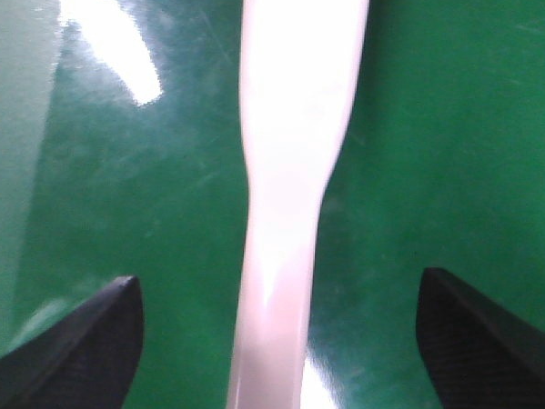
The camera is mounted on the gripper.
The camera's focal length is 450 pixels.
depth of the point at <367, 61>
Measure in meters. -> about 0.194 meters
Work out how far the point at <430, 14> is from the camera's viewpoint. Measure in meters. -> about 0.192 meters
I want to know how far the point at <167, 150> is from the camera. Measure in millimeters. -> about 203 millimeters
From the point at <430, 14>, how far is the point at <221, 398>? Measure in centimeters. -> about 20.9 centimeters
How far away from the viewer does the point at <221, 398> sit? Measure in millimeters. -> about 235 millimeters
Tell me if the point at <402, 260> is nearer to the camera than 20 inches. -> yes
